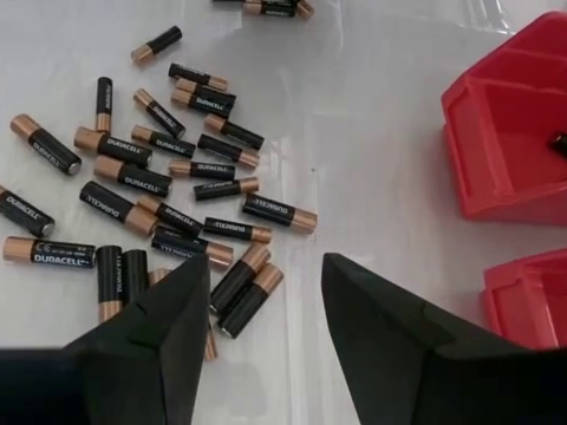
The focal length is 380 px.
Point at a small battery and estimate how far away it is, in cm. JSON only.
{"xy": [50, 148], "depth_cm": 23.5}
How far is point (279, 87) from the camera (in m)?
0.297
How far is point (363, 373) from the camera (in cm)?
8.2
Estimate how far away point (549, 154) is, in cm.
31.5
